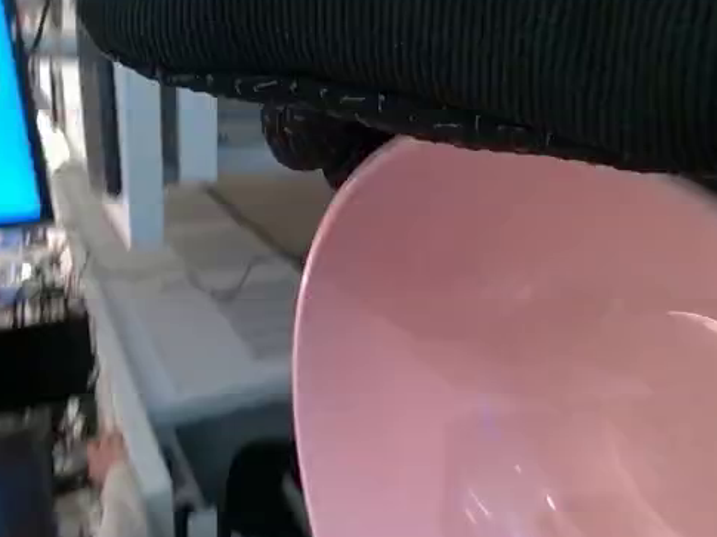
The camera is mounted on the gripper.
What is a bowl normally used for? Holding food
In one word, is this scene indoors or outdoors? Indoors
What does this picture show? A black ribbed gripper is close to a shiny pink bowl, with a blurry indoor workspace of pale surfaces and a bright blue screen behind it.
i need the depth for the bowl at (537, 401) about 0.194 m
